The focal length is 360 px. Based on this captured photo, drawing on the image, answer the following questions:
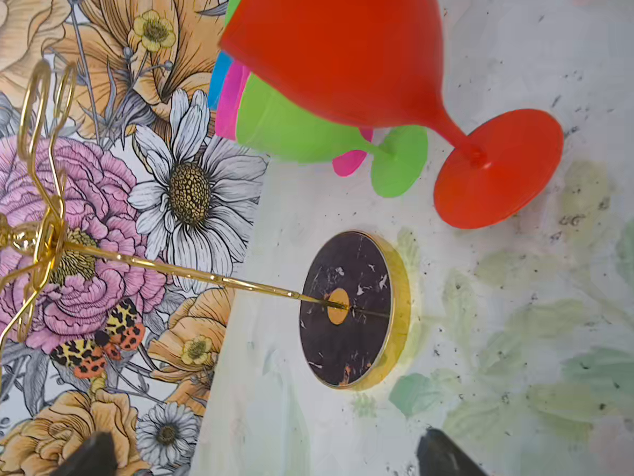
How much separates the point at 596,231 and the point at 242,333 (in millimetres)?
508

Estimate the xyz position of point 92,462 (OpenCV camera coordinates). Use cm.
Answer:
(-5.2, 4.8, 7.6)

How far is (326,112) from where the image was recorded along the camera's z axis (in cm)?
17.8

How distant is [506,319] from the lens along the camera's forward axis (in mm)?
268

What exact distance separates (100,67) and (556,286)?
64.0cm

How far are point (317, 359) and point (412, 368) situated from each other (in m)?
0.11

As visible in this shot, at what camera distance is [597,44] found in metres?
0.26

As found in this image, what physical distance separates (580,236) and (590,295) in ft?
0.11

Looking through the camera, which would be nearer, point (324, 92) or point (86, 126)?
point (324, 92)

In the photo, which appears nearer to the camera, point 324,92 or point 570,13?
point 324,92

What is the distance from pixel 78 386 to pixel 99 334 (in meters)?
0.10

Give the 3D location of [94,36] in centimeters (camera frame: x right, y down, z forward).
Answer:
(-35.0, -29.5, 53.3)

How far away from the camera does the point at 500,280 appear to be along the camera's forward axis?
27.9 cm

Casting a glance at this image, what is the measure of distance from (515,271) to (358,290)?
0.14m

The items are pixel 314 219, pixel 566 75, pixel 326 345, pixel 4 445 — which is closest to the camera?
pixel 566 75

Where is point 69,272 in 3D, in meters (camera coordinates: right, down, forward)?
(-0.418, 0.054, 0.557)

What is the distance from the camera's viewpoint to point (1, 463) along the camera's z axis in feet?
1.77

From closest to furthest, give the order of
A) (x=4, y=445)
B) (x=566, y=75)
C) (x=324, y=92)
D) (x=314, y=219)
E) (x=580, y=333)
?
1. (x=324, y=92)
2. (x=580, y=333)
3. (x=566, y=75)
4. (x=314, y=219)
5. (x=4, y=445)

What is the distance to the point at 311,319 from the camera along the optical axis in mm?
421

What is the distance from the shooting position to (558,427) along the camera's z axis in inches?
9.09

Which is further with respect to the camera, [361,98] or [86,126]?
[86,126]

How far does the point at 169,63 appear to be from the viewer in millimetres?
593

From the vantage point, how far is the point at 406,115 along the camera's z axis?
0.623 feet
